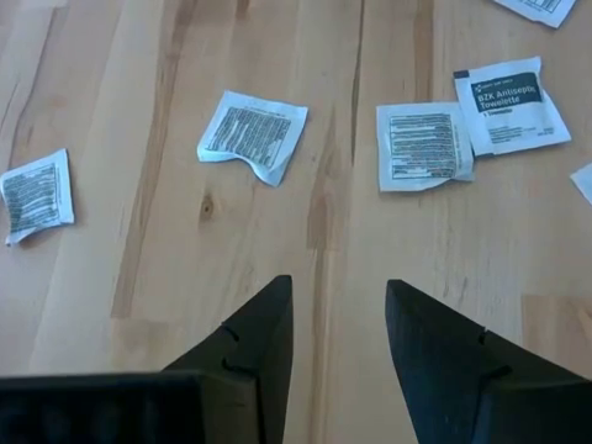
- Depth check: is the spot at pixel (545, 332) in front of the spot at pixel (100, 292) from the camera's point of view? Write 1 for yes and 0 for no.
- 1
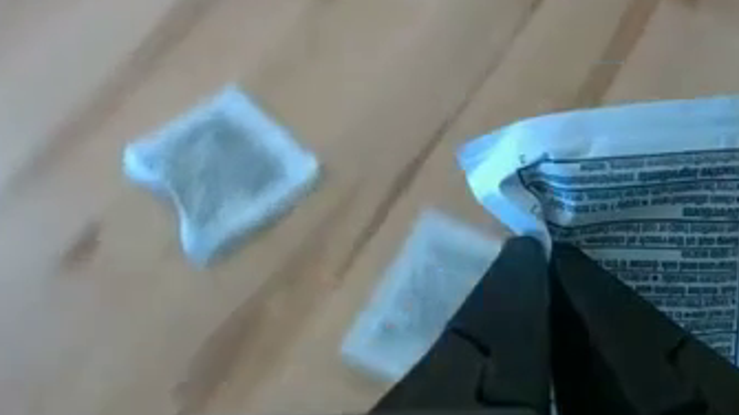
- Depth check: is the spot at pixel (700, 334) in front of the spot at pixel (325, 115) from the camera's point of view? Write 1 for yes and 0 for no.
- 1
